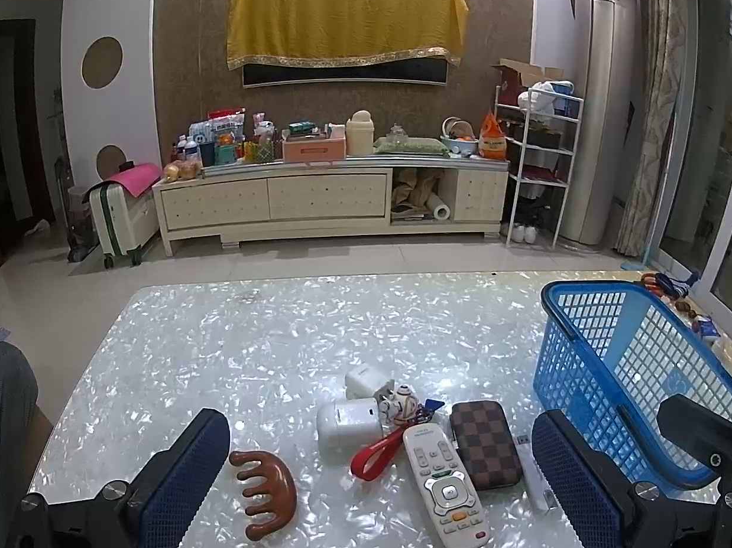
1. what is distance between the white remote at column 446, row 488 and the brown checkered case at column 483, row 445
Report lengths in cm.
6.8
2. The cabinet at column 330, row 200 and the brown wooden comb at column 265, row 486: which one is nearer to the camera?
brown wooden comb
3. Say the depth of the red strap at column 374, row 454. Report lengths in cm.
32.5
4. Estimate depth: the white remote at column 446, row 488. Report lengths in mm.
295
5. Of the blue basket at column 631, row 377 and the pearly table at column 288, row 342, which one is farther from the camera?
pearly table
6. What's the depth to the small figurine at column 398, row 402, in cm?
36.8
